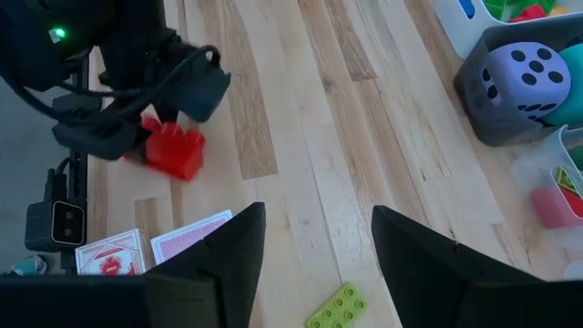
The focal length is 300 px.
- the green brick located at 339,305 fingertip range: 9.9 inches
